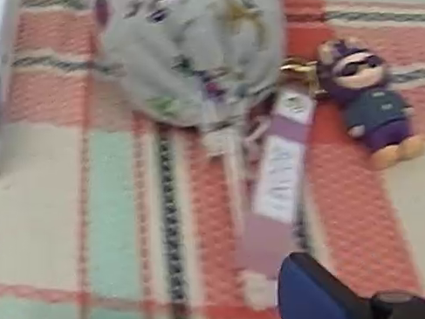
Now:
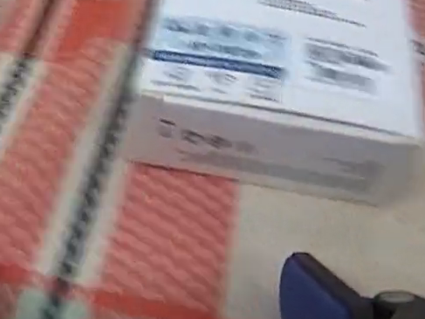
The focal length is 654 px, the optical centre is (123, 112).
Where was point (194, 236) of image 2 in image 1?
out of view
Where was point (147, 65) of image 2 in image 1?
out of view
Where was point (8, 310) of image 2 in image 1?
out of view
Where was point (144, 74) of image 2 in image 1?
out of view
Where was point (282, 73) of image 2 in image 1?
out of view
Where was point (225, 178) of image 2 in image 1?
out of view
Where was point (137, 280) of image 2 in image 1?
out of view
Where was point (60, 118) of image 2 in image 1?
out of view
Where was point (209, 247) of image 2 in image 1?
out of view
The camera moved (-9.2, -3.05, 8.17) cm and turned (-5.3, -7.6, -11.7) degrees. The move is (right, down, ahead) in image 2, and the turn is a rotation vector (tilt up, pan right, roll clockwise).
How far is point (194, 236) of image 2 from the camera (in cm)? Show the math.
Same point in image 1: out of view, so can't triangulate
Depth ≈ 16.6 cm
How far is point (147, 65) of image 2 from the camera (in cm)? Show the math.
Same point in image 1: out of view, so can't triangulate
Depth ≈ 16.3 cm
